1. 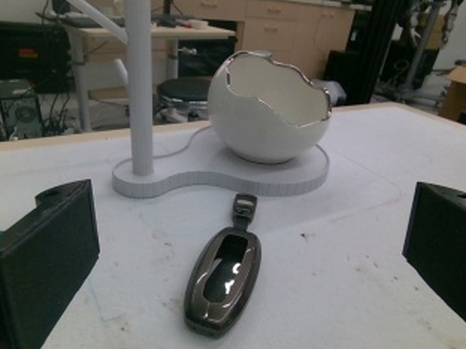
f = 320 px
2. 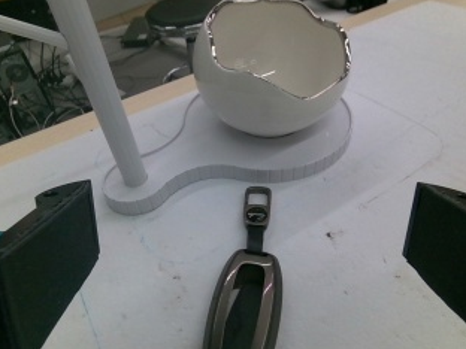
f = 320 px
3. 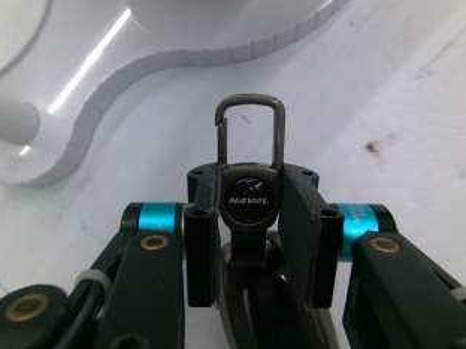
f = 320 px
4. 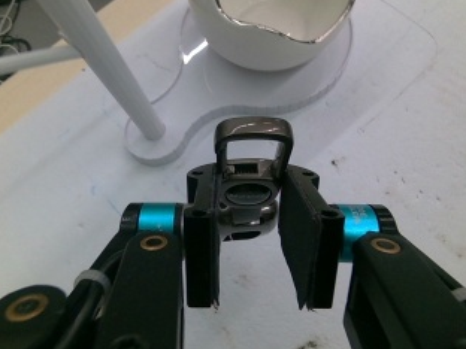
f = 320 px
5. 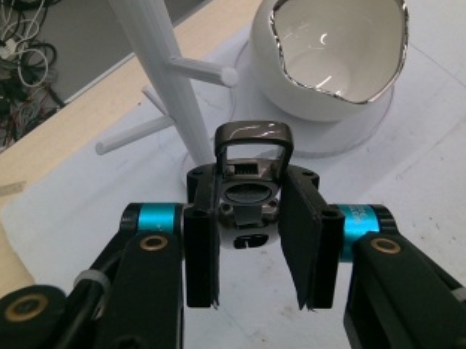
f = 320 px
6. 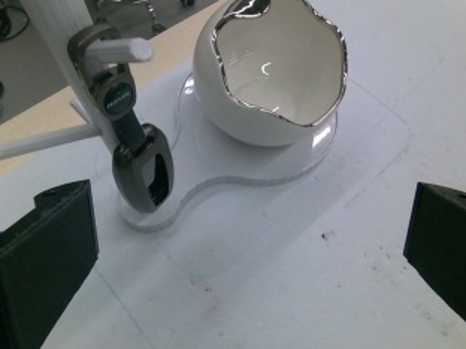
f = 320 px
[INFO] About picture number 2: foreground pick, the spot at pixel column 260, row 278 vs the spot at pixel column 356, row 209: The spot at pixel column 260, row 278
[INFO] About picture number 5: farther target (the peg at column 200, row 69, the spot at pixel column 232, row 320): The spot at pixel column 232, row 320
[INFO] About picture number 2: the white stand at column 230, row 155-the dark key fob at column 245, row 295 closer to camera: The dark key fob
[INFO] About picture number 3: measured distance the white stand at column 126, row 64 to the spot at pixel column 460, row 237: 163 mm
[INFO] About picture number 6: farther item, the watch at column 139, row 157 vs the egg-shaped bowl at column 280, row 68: The egg-shaped bowl
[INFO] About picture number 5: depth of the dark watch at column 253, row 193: 117 mm
